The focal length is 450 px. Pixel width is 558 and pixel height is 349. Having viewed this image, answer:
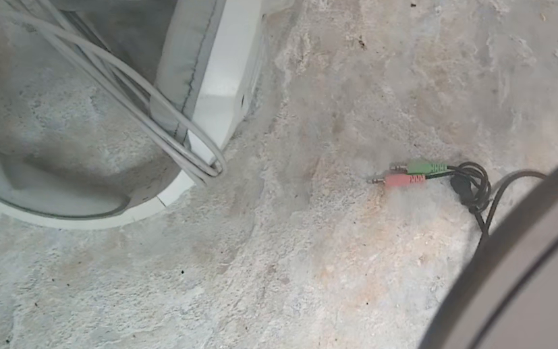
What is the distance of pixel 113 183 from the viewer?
35.7cm

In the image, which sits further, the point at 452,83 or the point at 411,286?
the point at 452,83

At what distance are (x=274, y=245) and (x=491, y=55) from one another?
0.800 feet

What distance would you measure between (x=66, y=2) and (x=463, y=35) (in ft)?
0.95

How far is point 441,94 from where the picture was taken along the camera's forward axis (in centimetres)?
37.0

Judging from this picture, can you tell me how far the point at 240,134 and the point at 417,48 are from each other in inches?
6.39

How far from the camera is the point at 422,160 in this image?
36.2 cm

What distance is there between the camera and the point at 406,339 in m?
0.34

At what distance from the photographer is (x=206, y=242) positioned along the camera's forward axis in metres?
0.35

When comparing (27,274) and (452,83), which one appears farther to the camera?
(452,83)

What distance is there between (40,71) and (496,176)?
13.92 inches

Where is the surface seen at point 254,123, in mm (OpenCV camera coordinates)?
(-16, -36, 364)

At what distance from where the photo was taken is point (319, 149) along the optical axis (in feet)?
1.19

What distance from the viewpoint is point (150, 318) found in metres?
0.34

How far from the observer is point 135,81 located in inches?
10.75

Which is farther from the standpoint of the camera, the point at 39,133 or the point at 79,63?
the point at 39,133

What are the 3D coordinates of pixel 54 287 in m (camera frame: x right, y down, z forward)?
(-0.143, 0.071, 0.347)

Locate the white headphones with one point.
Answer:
[71,63]
